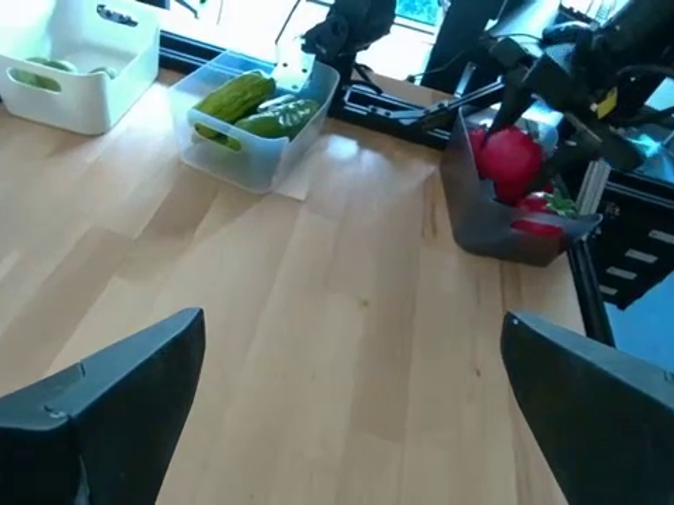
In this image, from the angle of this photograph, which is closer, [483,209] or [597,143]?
[597,143]

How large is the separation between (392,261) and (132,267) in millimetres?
262

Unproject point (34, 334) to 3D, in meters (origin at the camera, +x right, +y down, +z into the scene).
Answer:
(-0.242, 0.066, 0.346)

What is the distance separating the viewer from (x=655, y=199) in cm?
67.2

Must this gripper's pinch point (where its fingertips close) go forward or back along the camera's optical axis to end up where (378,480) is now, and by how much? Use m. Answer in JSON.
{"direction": "forward", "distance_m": 0.231}

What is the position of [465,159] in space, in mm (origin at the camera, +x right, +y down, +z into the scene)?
(149, -109, 542)

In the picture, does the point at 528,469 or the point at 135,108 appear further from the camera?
the point at 135,108

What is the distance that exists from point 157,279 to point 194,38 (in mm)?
447

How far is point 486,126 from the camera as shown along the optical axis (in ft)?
1.940

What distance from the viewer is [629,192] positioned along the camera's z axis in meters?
0.670

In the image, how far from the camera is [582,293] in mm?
539

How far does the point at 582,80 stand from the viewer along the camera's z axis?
424 millimetres

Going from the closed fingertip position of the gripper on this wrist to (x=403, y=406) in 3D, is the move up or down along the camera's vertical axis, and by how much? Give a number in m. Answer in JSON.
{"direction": "down", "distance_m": 0.109}

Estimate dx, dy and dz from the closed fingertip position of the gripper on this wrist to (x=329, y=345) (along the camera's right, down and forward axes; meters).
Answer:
(-0.011, 0.063, 0.296)

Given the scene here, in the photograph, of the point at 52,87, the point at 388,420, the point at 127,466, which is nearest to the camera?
the point at 127,466

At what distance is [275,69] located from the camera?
60.9 cm

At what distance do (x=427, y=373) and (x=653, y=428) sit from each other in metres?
0.357

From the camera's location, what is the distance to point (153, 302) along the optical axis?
39.2 cm

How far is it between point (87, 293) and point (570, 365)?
39.4cm

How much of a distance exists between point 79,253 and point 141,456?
38.9 cm

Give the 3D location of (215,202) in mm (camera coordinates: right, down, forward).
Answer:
(-133, -54, 489)

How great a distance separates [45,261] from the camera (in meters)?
0.391

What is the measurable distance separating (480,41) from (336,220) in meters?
0.556

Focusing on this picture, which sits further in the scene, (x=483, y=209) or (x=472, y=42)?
(x=472, y=42)

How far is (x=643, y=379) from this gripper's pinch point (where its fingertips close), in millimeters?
58

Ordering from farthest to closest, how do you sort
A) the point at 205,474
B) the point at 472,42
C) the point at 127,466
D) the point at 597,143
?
the point at 472,42 → the point at 597,143 → the point at 205,474 → the point at 127,466

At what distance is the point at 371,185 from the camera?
0.571m
